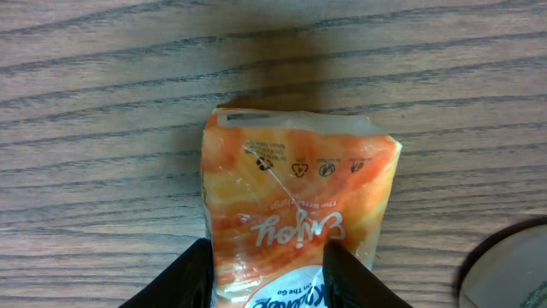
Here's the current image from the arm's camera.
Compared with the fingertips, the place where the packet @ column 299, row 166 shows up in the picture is higher.
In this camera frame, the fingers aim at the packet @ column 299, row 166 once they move up.
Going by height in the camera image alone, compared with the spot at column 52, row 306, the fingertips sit higher.
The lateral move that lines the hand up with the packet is 0.8 cm right.
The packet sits 7.6 cm from the camera.
